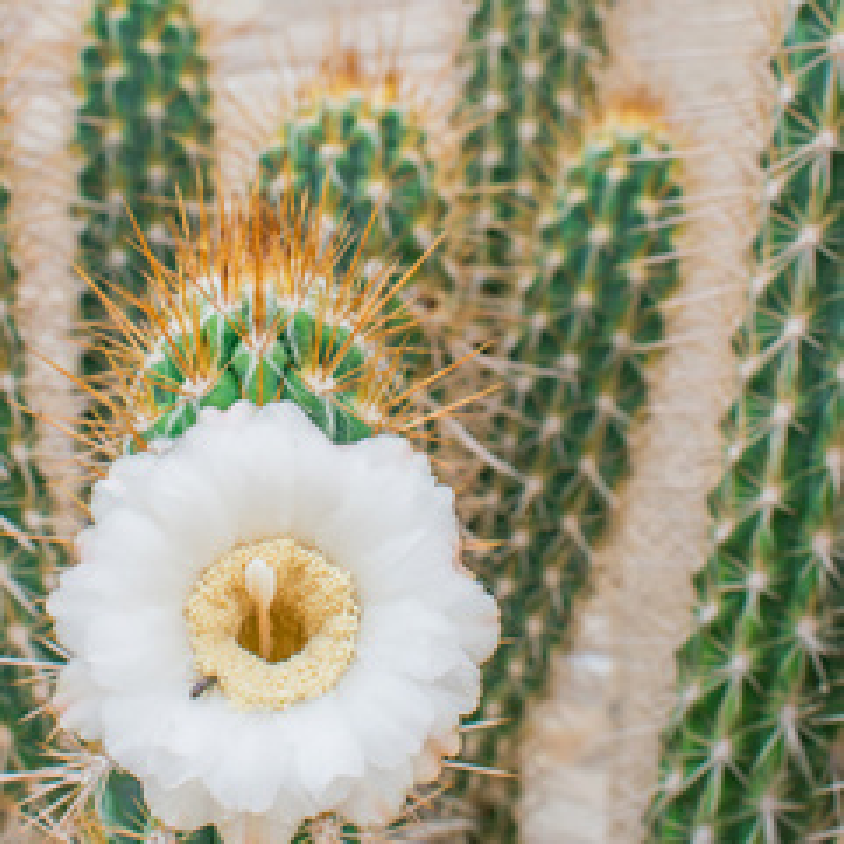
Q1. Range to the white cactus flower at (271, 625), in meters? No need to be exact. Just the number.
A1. 0.56

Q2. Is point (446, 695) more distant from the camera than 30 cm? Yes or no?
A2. Yes.

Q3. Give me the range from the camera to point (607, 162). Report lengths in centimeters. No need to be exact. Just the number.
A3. 79

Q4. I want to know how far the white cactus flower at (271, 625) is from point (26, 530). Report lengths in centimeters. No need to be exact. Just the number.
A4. 20

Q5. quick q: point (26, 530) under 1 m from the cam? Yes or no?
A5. Yes.

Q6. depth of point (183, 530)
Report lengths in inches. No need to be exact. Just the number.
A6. 21

